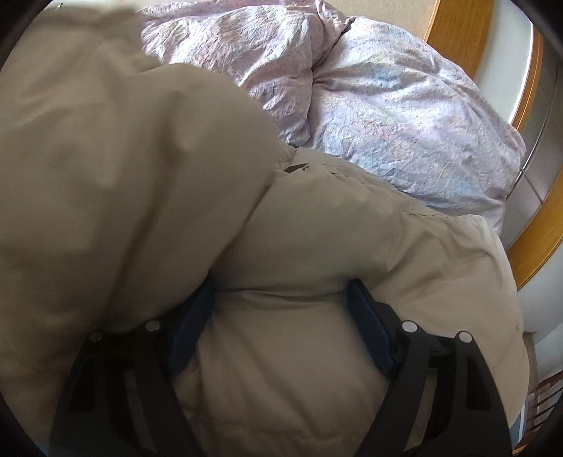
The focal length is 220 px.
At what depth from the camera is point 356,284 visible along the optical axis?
4.06 inches

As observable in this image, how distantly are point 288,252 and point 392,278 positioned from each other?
66 mm

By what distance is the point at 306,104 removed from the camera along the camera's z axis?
32.4 cm

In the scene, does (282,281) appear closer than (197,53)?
Yes

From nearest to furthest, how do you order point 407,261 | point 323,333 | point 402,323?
1. point 402,323
2. point 323,333
3. point 407,261

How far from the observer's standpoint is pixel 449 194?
0.32 meters

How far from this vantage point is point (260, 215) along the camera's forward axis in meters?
0.10

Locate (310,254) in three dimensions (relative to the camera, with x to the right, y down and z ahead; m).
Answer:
(0.014, 0.012, 0.099)

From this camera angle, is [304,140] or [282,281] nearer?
[282,281]

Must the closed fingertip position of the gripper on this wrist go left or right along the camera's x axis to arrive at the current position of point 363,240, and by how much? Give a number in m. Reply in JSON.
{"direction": "right", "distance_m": 0.040}

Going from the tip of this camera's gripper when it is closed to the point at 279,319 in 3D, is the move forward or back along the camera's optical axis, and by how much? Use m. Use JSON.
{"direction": "back", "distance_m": 0.030}

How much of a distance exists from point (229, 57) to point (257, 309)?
0.38 m

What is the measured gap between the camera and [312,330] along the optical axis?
93mm

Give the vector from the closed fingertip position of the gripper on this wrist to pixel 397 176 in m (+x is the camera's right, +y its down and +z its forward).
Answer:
(0.206, -0.131, 0.209)

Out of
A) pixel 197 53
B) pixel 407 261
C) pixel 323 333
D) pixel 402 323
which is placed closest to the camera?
pixel 402 323

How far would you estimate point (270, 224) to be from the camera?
9.6cm

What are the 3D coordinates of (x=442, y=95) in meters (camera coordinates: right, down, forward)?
(0.297, -0.247, 0.256)

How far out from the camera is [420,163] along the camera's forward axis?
0.31 m

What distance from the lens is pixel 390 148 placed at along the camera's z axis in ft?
1.04

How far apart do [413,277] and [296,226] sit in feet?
0.27

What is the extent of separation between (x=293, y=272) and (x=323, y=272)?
15 mm

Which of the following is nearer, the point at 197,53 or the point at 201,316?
the point at 201,316

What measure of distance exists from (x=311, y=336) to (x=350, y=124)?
0.34 m

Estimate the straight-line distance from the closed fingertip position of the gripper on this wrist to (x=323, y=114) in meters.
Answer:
0.32

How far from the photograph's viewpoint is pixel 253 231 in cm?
9.5

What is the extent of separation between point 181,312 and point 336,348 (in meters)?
0.07

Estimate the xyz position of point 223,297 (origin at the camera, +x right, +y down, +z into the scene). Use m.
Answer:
(-0.030, 0.036, 0.107)
